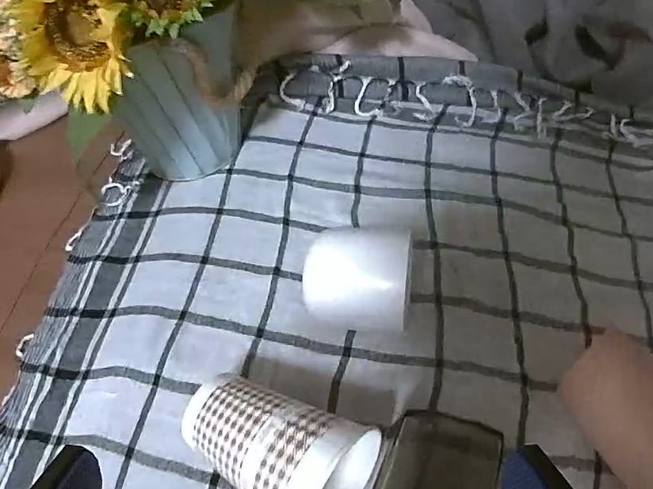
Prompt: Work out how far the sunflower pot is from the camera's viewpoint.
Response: roughly 0.377 metres

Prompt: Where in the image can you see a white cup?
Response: 358,277

